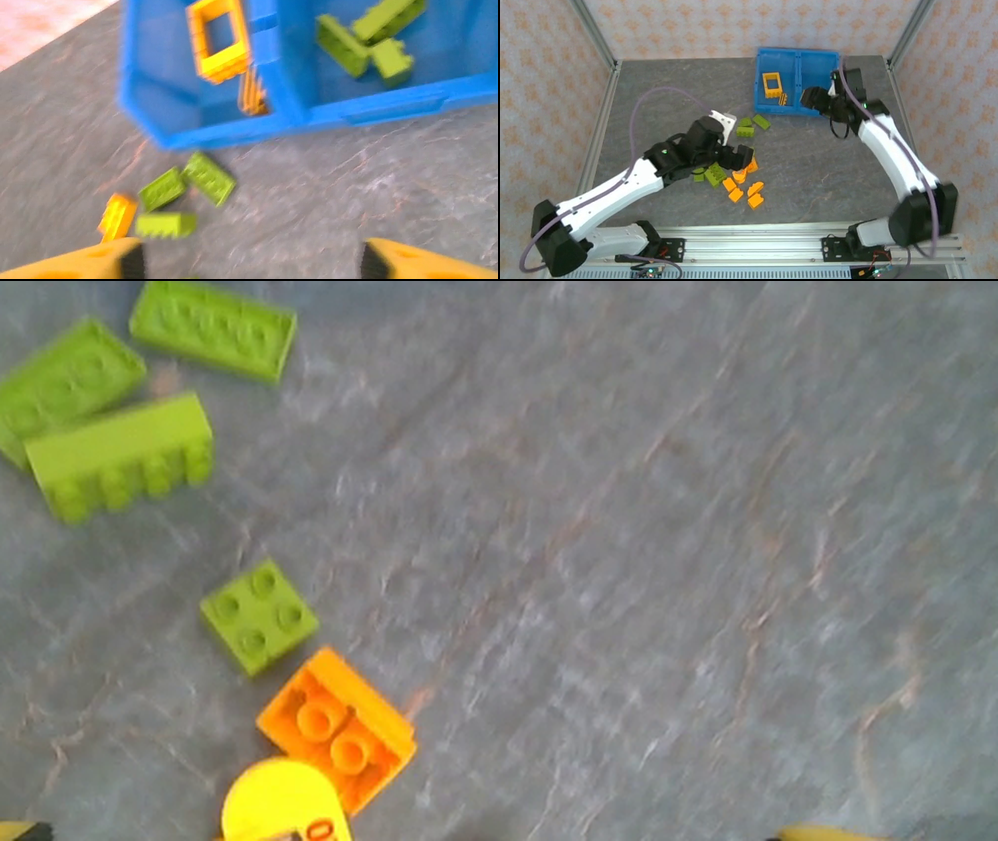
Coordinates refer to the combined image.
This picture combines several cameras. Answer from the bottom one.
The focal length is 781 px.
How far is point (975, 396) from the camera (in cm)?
43.5
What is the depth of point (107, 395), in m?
0.304
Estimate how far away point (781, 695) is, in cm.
34.1
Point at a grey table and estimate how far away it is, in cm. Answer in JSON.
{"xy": [723, 494], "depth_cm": 37.2}
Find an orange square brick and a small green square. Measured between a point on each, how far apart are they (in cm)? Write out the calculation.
Orange square brick: pixel (337, 726), depth ≈ 27.0 cm
Small green square: pixel (261, 616), depth ≈ 28.3 cm
Difference in the image plane ≈ 4.7 cm
Depth difference = 28.3 − 27.0 = 1.3 cm
Total distance = √(difference in the image plane² + depth difference²) = √(4.7² + 1.3²) = 4.9 cm
